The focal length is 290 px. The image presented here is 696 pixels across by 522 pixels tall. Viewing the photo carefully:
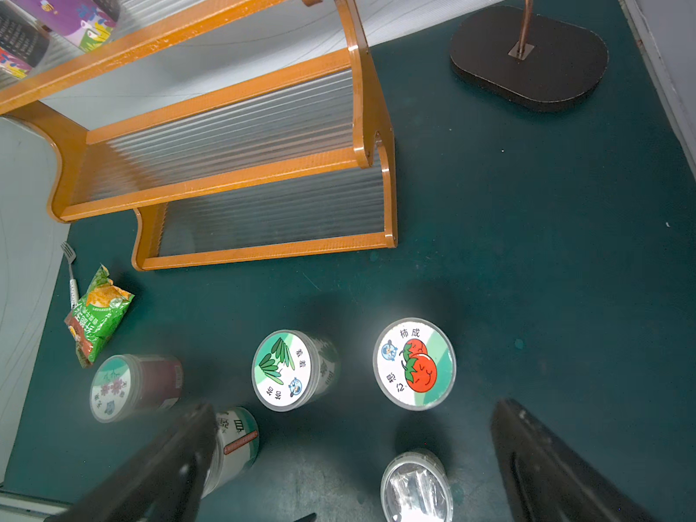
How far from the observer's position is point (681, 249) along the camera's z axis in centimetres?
32.2

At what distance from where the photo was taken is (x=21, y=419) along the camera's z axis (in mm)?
595

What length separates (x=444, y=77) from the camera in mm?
476

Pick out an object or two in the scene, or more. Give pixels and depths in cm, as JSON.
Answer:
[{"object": "tomato lid", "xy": [415, 363], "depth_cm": 30.1}, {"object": "shelf", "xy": [264, 252], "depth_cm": 47.8}]

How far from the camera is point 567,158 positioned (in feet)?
1.260

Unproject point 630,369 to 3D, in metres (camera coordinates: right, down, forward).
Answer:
(0.299, 0.107, 0.311)

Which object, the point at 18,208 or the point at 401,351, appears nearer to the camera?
the point at 401,351

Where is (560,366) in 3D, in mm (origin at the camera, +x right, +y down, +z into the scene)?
(239, 110, 331)

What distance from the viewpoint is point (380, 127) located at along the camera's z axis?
36.0 cm

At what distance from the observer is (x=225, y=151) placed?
38.4cm

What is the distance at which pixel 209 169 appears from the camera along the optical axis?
38.2 cm

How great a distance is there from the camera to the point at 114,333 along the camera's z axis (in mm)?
572

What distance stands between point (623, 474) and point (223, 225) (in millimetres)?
624

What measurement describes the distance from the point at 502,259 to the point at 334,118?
0.875 ft

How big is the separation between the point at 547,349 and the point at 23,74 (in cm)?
62.3

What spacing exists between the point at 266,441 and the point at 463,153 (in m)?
0.482

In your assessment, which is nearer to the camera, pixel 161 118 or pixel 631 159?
pixel 631 159

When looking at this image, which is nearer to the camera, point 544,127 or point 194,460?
point 194,460
